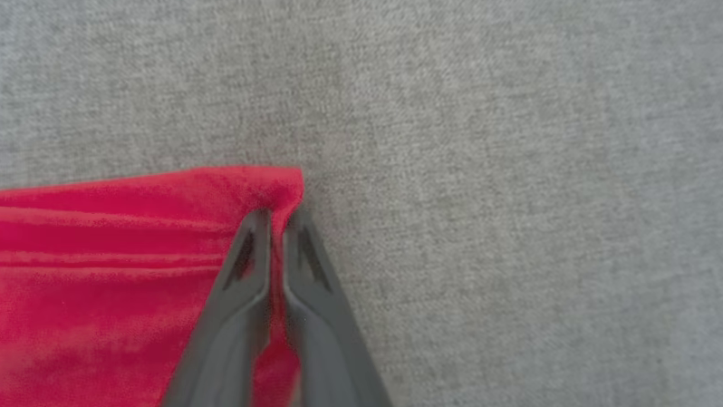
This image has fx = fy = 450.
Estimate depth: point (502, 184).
Roughly 104 millimeters.
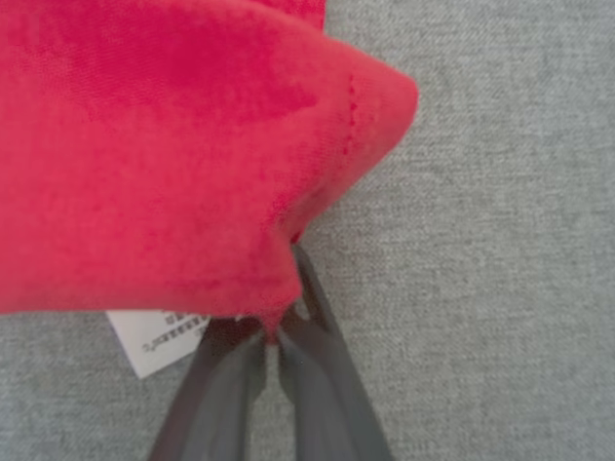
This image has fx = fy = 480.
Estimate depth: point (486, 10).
Roughly 107 millimeters.
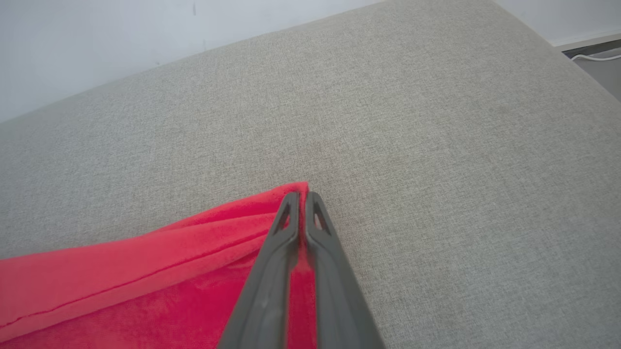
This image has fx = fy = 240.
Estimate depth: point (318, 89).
Roughly 234 millimeters.
